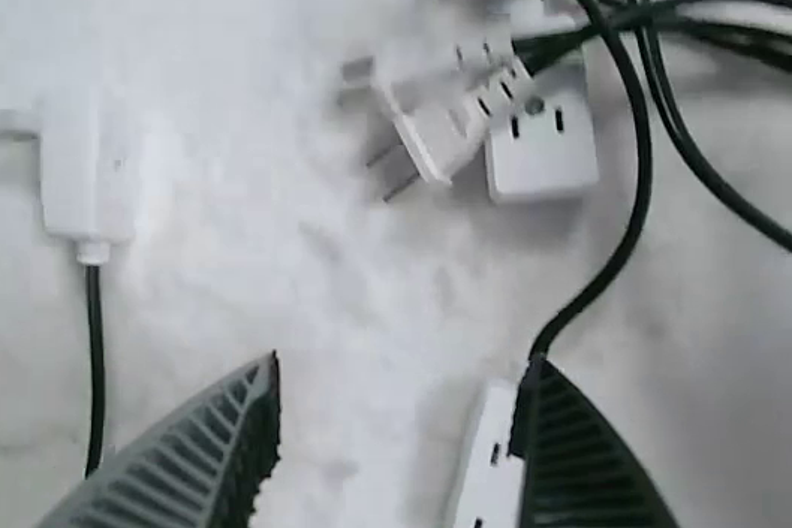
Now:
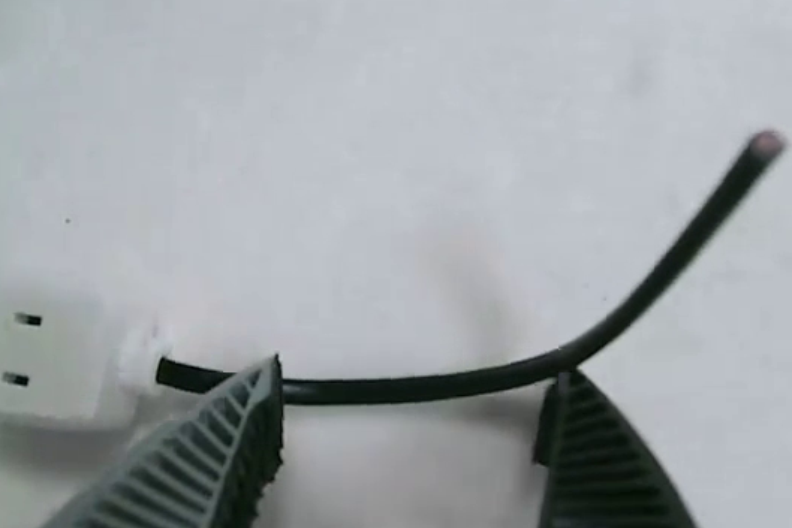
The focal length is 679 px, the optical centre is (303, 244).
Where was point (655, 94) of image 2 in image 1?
out of view
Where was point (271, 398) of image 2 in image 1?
on the gripper
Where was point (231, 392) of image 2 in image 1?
on the gripper
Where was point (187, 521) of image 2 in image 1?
on the gripper
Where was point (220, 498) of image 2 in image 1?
on the gripper
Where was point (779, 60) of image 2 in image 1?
out of view
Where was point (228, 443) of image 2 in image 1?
on the gripper
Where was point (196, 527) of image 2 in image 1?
on the gripper
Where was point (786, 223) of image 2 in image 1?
out of view
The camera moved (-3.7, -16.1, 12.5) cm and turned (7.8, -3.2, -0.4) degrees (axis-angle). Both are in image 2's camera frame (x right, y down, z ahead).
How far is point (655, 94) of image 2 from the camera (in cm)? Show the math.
Match in image 1: out of view, so can't triangulate
Depth: about 14.0 cm
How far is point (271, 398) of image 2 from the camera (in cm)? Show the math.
Match in image 1: it moves with the camera, so can't triangulate
Depth: about 11.9 cm
